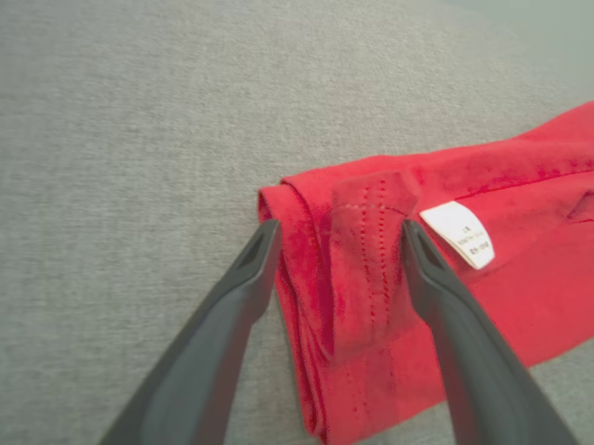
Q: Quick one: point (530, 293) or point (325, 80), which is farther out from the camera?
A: Point (325, 80).
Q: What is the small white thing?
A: A label or tag
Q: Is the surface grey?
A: Yes, the surface is grey.
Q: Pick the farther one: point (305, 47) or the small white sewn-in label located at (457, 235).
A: Point (305, 47).
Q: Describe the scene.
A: A piece of red fabric, possibly a folded garment, lies on a plain grey surface. It has visible seams and a small white tag. Two dark gripper fingers reach in from the bottom of the view, on either side of a raised fold of the cloth.
